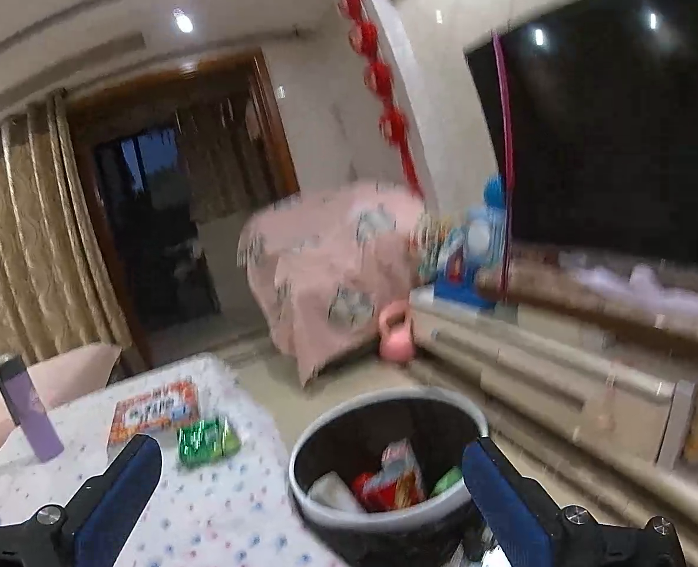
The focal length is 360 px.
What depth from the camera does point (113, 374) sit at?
1813 millimetres

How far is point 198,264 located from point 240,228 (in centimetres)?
57.2

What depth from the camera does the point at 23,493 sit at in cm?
31.7

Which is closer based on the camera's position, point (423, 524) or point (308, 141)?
point (423, 524)

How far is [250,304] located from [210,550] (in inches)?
140.03

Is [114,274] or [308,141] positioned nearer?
[114,274]

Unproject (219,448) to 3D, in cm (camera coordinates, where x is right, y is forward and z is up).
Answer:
(-15.7, 39.1, -20.1)

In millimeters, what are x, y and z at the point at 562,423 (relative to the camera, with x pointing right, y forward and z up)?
(592, 809, -350)

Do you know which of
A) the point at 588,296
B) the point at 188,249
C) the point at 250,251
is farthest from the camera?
the point at 188,249

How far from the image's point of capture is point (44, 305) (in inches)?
70.79

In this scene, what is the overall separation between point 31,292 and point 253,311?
6.750ft

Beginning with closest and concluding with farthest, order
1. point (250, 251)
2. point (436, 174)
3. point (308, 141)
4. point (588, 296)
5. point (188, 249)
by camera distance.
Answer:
1. point (588, 296)
2. point (436, 174)
3. point (250, 251)
4. point (308, 141)
5. point (188, 249)

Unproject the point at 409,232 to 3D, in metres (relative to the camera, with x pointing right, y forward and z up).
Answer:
(0.271, 1.598, 0.231)

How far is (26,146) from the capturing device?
1.622 m

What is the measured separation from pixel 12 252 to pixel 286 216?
1.940 meters

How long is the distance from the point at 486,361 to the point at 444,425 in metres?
0.806

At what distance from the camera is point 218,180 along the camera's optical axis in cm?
348.8

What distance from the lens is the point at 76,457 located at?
1.388 feet

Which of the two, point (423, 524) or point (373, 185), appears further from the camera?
point (373, 185)

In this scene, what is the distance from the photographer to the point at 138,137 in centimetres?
311.7

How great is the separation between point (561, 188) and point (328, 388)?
1220 mm

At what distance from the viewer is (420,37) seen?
1423 millimetres

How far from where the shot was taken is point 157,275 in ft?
11.060
